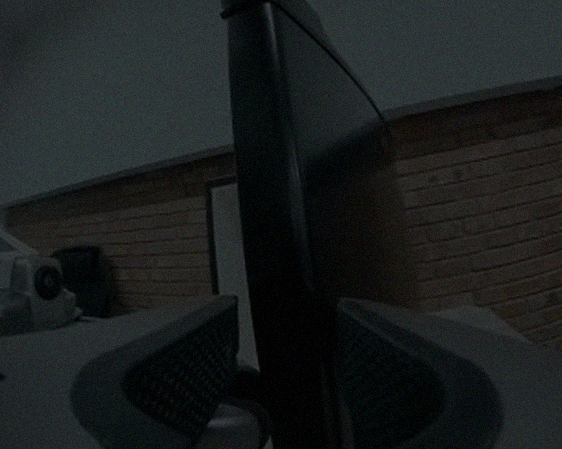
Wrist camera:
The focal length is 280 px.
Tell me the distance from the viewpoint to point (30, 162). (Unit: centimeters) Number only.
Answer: 145.2
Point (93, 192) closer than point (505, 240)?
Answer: no
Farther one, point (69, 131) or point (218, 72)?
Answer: point (69, 131)
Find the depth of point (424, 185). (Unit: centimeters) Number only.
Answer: 87.3
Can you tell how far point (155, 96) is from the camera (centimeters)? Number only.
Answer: 108.5
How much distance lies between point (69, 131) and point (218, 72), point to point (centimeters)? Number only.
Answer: 101.9
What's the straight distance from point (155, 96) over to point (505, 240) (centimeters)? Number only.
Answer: 147.9
